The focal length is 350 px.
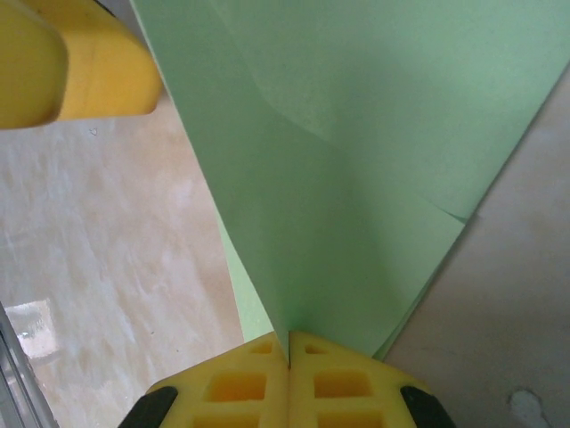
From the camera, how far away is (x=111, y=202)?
152 mm

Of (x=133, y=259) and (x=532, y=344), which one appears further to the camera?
(x=133, y=259)

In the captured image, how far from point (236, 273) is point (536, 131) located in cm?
8.2

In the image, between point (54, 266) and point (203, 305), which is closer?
point (203, 305)

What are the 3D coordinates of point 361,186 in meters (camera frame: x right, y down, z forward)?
(0.017, -0.007, 0.080)

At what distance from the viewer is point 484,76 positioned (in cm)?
6.3

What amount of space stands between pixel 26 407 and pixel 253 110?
274 millimetres

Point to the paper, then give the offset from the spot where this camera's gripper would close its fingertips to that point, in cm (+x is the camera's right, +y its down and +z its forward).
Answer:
(357, 160), offset (1.6, -4.8, -1.3)

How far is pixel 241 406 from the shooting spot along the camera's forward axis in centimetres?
5.9

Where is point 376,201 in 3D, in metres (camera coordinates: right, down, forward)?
(0.020, -0.004, 0.078)

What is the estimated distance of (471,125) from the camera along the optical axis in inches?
2.57

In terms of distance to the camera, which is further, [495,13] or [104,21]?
[104,21]

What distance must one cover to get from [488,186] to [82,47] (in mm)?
107

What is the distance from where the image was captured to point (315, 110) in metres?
0.088

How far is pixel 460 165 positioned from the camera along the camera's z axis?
6.7 cm

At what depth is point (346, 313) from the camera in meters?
0.085

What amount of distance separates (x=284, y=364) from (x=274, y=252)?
0.107 feet

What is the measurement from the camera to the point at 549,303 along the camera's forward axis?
0.201 ft
